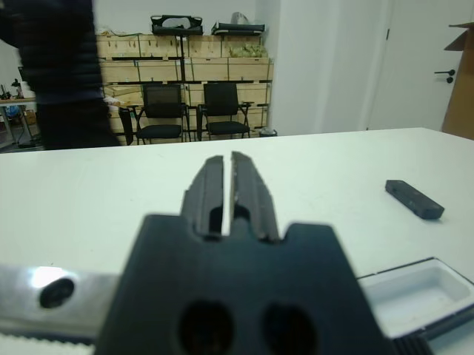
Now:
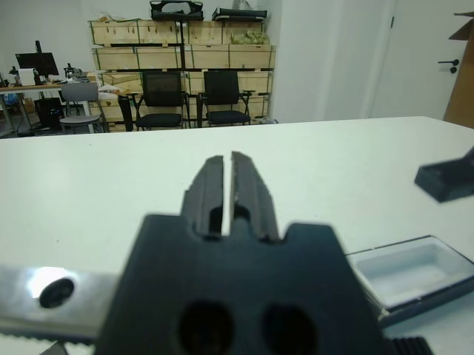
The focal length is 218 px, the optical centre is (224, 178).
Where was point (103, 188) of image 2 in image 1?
[100, 207]
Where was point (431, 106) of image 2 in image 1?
[428, 117]
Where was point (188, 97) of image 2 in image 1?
[188, 108]
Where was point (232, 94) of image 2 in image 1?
[231, 105]
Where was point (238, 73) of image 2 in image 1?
[237, 85]
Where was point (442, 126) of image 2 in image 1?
[441, 137]
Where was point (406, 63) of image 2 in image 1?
[403, 74]
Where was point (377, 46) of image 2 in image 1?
[373, 58]
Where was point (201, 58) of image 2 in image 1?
[200, 71]
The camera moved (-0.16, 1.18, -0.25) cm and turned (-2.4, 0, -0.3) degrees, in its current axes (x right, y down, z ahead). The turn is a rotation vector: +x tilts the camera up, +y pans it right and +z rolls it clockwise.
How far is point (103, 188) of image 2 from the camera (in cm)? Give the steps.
Same point in image 1: (100, 207)
Lens distortion: small
Without the rotation = (100, 207) rotated by (2.4, 0, 0.3) degrees = (100, 197)
Disparity in y = 197 − 188 = 9 px, too small to triangulate
Depth ≈ 31.9 cm
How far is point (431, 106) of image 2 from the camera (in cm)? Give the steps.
Same point in image 1: (428, 117)
Lens distortion: small
Without the rotation = (428, 117) rotated by (2.4, 0, 0.3) degrees = (431, 108)
Disparity in y = 108 − 106 = 2 px, too small to triangulate
Depth ≈ 208.5 cm
